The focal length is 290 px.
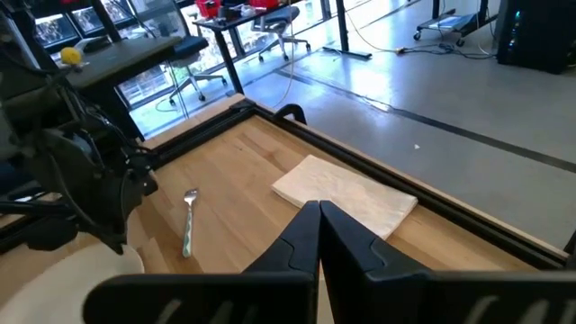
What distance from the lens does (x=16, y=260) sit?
578 mm

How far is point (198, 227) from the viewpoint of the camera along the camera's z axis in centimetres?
53.8

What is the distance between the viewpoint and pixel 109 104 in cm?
105.1

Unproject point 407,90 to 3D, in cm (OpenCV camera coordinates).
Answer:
(95.5, -60.8, 244.9)

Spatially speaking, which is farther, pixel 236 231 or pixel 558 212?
pixel 558 212

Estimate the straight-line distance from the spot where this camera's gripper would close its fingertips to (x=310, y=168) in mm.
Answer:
472

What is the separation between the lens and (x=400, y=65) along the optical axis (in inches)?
112.37

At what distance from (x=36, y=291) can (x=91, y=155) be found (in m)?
0.272

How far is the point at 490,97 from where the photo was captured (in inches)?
83.15

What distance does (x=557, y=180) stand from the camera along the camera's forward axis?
4.755 feet

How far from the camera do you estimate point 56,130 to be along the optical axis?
0.368m

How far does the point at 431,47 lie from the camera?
9.813 ft

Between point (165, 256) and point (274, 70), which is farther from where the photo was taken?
point (274, 70)

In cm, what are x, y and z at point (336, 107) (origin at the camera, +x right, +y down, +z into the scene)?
(37.0, -47.5, 251.4)

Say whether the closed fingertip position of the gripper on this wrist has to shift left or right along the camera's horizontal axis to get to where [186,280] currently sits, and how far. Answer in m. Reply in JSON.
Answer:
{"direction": "left", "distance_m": 0.024}

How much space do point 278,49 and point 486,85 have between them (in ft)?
8.632

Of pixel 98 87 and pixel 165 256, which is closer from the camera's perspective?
pixel 165 256

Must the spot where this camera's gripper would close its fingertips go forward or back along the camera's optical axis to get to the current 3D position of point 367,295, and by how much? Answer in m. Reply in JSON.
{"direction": "back", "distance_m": 0.052}

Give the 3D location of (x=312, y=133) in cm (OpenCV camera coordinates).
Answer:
(4.5, -6.8, 67.4)

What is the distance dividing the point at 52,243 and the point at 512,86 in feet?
8.867

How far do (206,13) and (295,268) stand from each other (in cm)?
305.5

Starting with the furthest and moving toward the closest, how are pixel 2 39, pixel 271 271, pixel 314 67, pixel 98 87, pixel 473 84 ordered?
pixel 314 67, pixel 473 84, pixel 98 87, pixel 2 39, pixel 271 271

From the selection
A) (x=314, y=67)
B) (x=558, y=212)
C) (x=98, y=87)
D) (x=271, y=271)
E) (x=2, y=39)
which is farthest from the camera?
(x=314, y=67)

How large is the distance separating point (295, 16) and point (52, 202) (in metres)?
3.600

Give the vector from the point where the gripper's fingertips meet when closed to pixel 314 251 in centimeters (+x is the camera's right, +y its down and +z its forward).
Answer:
(-0.6, 0.2, -4.1)

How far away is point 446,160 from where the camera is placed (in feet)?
5.647
